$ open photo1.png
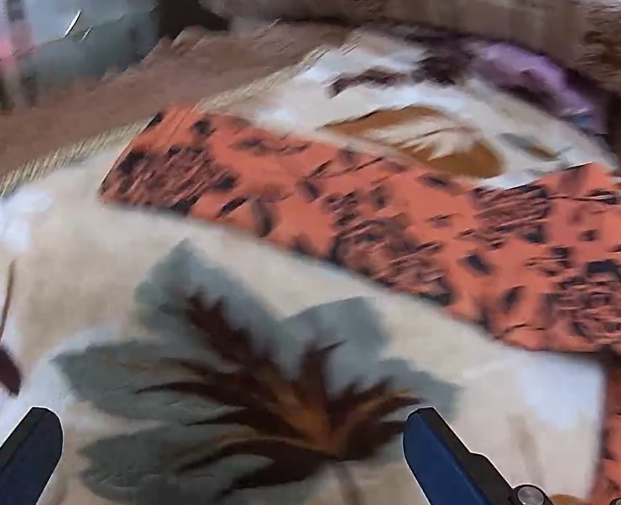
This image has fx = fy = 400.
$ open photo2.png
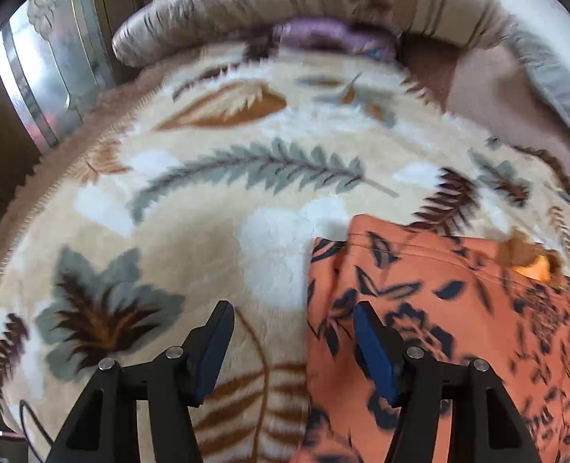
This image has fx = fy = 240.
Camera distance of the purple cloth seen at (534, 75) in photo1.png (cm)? 38
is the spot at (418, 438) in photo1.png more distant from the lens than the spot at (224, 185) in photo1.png No
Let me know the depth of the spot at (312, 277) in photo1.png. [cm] 20
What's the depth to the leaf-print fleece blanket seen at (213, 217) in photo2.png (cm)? 18
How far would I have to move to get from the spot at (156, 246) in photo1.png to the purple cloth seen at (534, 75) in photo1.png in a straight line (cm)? 44
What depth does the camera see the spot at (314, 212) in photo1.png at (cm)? 22
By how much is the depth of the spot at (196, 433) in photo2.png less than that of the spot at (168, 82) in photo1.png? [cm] 23
